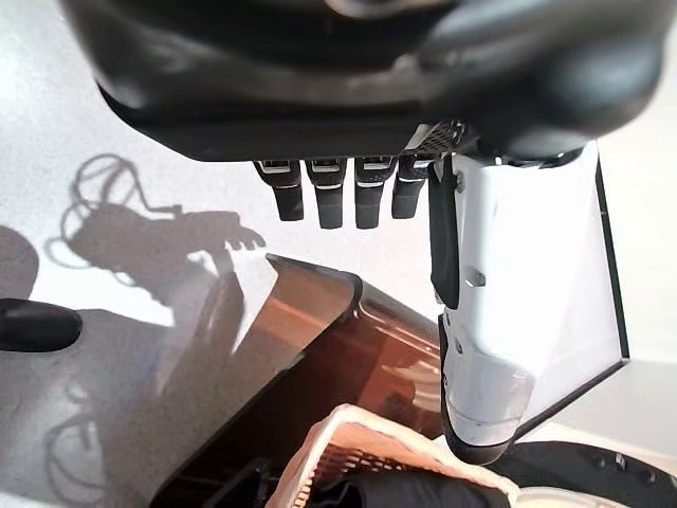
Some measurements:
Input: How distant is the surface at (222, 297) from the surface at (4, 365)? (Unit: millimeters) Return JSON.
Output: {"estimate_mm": 222}
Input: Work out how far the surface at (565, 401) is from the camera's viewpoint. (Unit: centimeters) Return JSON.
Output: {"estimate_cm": 89.3}
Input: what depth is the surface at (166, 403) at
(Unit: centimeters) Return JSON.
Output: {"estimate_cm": 41.9}
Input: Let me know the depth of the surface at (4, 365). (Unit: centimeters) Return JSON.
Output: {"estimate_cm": 34.8}
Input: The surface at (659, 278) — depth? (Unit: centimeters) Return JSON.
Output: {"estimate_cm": 102.8}
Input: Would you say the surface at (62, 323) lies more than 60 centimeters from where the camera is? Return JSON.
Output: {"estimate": false}
